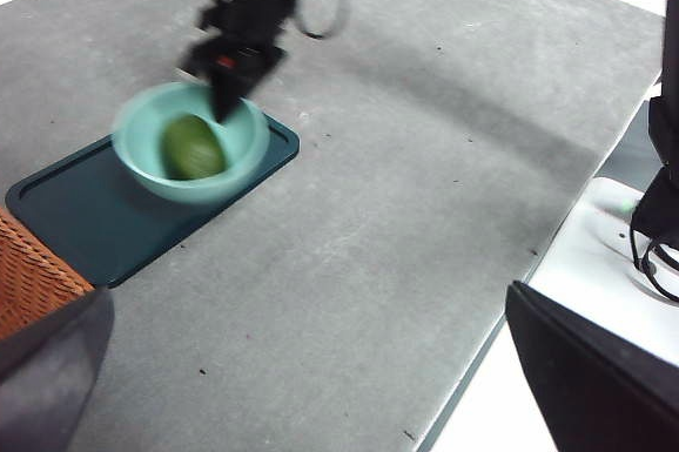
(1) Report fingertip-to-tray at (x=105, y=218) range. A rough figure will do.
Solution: 43 centimetres
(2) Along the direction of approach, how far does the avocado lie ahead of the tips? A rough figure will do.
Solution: 39 centimetres
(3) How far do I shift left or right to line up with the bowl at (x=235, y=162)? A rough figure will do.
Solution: Left: 8 centimetres
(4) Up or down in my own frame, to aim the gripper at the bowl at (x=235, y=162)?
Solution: Down
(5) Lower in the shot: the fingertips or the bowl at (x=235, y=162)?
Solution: The fingertips
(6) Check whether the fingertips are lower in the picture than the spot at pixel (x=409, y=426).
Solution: No
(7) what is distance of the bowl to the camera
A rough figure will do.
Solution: 53 centimetres
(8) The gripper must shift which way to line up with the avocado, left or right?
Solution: Left
